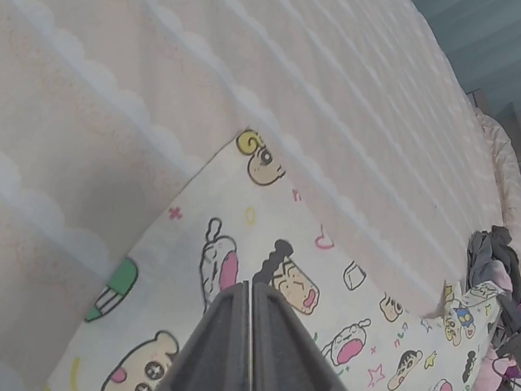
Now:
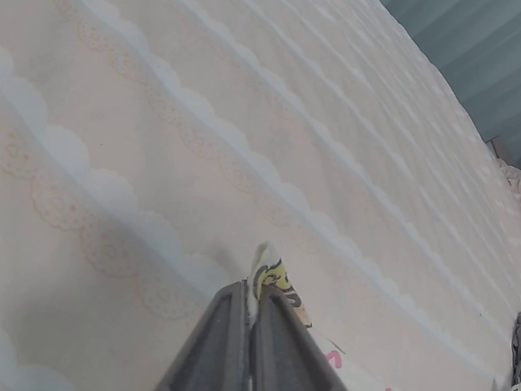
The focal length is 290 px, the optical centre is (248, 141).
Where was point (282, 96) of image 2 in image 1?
[288, 11]
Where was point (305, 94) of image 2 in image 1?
[304, 12]
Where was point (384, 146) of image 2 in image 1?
[361, 59]
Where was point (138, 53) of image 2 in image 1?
out of view
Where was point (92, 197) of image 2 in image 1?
[188, 45]
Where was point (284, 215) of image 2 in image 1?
[289, 78]
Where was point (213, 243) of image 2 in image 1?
[250, 81]
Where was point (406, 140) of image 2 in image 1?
[380, 60]
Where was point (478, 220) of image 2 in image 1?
[441, 140]
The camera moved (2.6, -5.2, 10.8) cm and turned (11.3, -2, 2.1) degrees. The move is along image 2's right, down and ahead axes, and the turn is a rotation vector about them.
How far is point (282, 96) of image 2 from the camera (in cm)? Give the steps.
In image 1: (288, 11)
Lens distortion: too large to triangulate
Depth by eye ~ 23.0 cm
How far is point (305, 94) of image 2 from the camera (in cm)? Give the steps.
In image 1: (304, 12)
Lens distortion: too large to triangulate
Depth by eye ~ 25.5 cm
